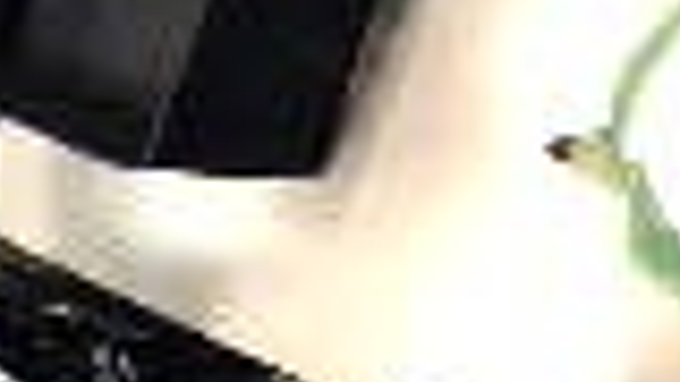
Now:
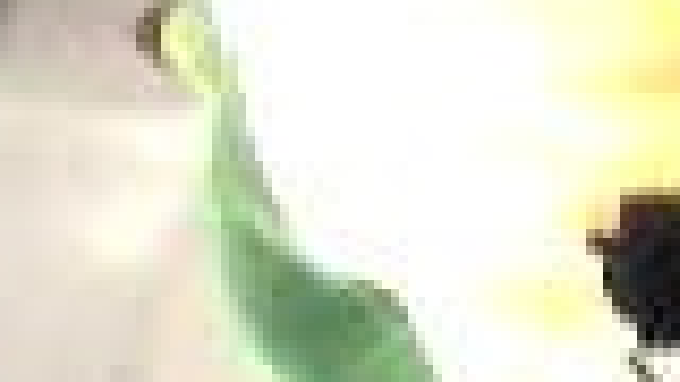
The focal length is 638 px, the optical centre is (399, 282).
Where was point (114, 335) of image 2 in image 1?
[496, 296]
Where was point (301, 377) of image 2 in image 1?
[655, 263]
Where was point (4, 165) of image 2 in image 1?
[405, 230]
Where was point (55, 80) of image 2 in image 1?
[432, 172]
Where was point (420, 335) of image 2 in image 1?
out of view
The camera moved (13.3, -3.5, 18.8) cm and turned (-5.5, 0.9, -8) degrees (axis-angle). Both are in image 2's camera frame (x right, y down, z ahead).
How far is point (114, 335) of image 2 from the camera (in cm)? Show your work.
In image 1: (496, 296)
Lens distortion: too large to triangulate
Estimated depth ≈ 17.5 cm
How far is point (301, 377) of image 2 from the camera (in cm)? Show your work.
In image 1: (655, 263)
Lens distortion: too large to triangulate
Estimated depth ≈ 10.0 cm
